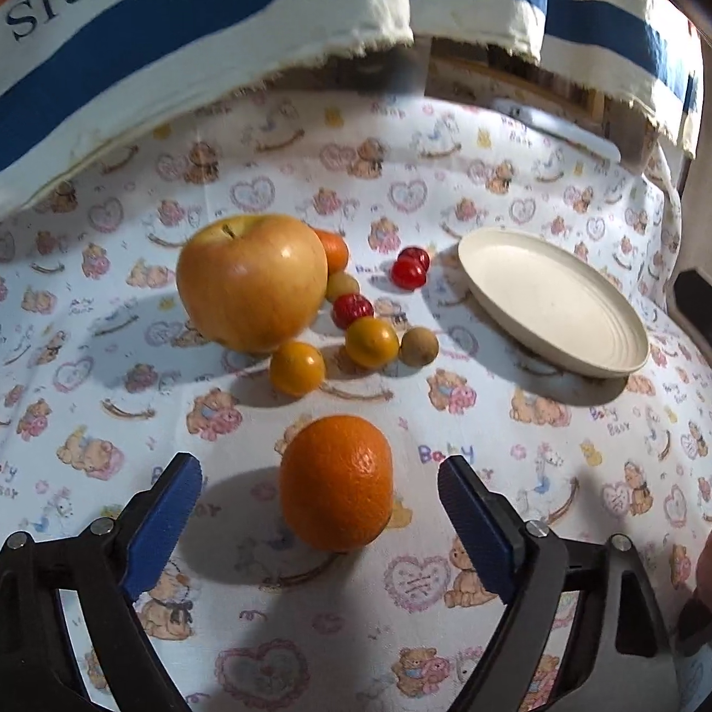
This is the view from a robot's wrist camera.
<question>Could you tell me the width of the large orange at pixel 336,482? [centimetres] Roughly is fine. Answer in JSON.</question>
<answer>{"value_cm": 4}</answer>
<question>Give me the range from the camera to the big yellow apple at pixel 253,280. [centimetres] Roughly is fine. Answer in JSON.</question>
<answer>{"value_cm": 15}</answer>
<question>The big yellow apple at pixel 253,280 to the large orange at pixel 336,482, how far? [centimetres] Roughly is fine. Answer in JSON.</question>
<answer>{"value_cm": 9}</answer>
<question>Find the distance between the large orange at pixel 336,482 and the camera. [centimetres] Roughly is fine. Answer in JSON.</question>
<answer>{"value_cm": 10}</answer>
